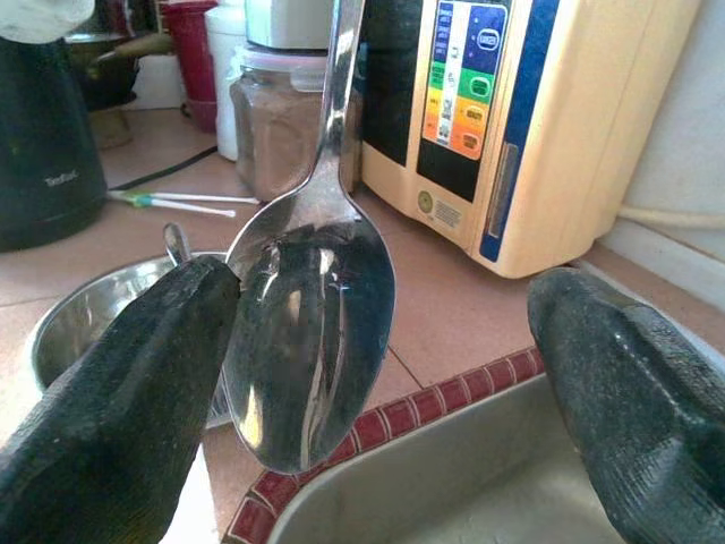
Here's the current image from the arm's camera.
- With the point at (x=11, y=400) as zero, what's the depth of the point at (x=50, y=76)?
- 10.5 centimeters.
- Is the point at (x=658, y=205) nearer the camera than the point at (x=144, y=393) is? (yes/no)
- No.
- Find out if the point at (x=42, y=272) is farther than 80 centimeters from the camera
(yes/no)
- No.
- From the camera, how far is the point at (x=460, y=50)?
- 32.1 centimeters.
